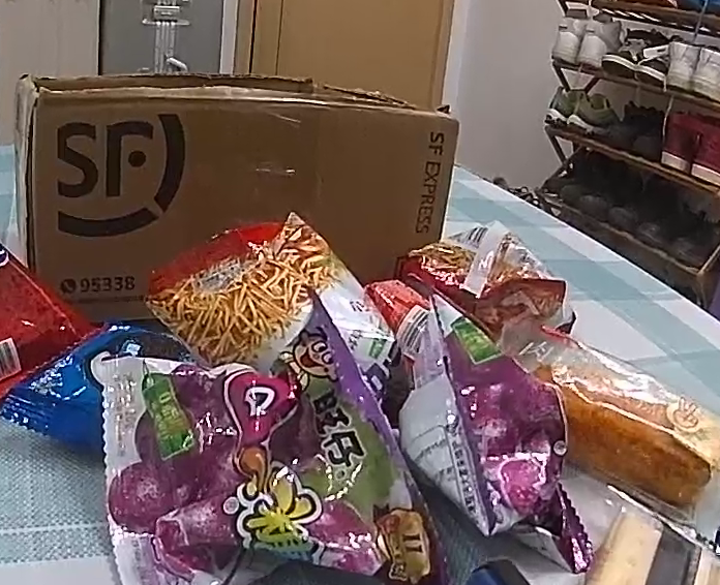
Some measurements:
Query: Point (579, 395) and point (612, 334): which of them is farther from the lens? Reply in plain English.
Result: Farther: point (612, 334)
Query: What is the distance between the camera and point (401, 78)? Reply in plain English.
Result: 2695 millimetres, roughly.
Query: Tell me the distance from the camera to point (101, 152). Reply in plain English.
Result: Maybe 242 millimetres.
Query: Find the distance between point (173, 120) and the camera. Reply in plain English.
Result: Around 251 millimetres.
Query: Of point (10, 383) and point (532, 463), which one is farther from the camera? Reply in plain English.
Result: Point (10, 383), it's more distant.
